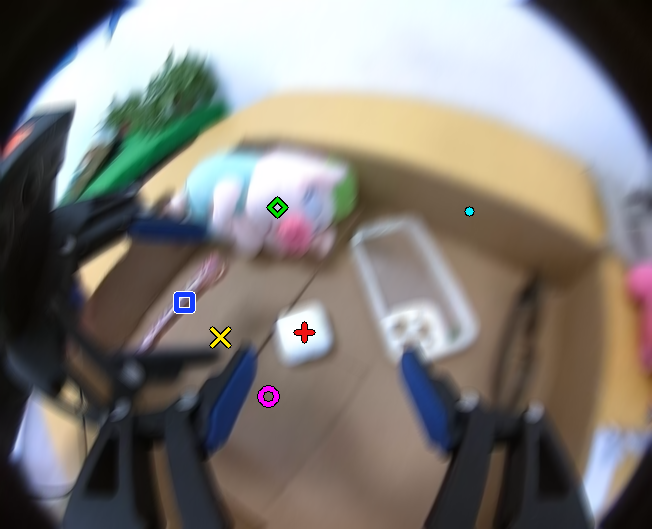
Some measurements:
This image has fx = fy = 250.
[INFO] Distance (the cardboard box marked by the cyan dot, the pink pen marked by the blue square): 33.2 cm
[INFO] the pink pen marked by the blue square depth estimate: 25.6 cm
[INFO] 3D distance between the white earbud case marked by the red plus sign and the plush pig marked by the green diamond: 11.7 cm
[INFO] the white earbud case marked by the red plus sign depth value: 20.6 cm
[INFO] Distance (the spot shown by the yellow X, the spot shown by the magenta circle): 7.7 cm
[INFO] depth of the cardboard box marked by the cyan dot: 22.9 cm
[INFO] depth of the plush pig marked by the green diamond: 22.6 cm
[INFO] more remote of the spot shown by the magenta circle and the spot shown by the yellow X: the spot shown by the yellow X
